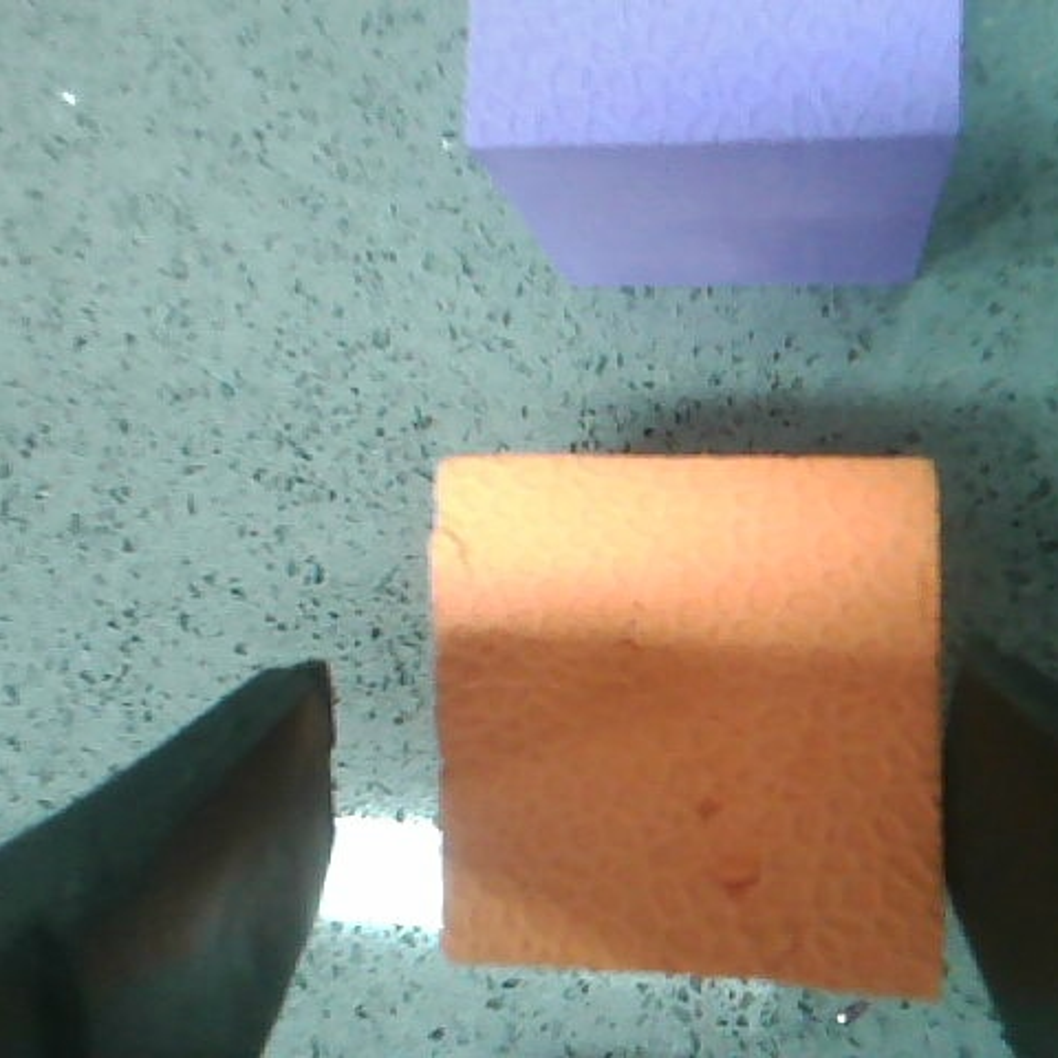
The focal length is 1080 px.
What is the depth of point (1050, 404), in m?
0.179
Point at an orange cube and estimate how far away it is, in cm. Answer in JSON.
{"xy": [688, 708], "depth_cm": 12.3}
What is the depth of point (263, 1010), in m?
0.092
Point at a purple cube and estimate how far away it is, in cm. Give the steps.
Location: (706, 133)
Opposite edges: (468, 143), (955, 143)
Span in the image = 955 − 468 = 487 px
Actual span ≈ 6.0 cm
Depth = focal length × actual span / span in the image = 1080 × 6.0 / 487 = 13.3 cm
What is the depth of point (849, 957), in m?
0.117
